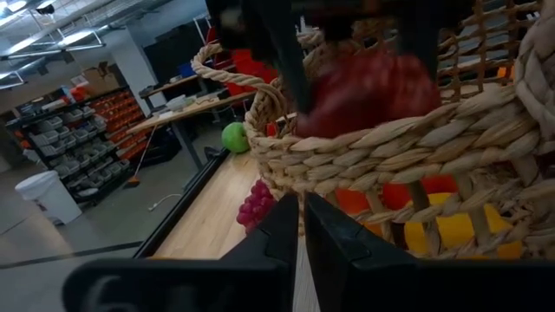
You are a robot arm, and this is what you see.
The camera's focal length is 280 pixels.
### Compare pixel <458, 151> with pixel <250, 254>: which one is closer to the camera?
pixel <250, 254>

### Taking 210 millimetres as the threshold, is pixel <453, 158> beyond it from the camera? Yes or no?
no

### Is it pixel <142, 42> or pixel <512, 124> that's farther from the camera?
pixel <142, 42>

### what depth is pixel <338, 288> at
69 millimetres

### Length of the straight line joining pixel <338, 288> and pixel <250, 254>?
25 millimetres

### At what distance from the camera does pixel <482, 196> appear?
115 millimetres

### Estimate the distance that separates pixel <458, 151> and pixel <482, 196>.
22 millimetres

